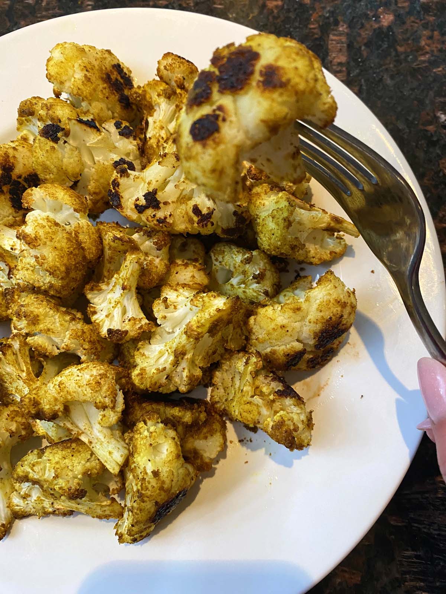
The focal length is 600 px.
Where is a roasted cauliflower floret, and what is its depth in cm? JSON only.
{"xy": [251, 111], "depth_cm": 15.4}
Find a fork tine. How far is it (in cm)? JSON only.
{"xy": [336, 148], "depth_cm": 19.7}
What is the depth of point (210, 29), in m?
0.249
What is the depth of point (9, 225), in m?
0.237
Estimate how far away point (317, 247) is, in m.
0.229
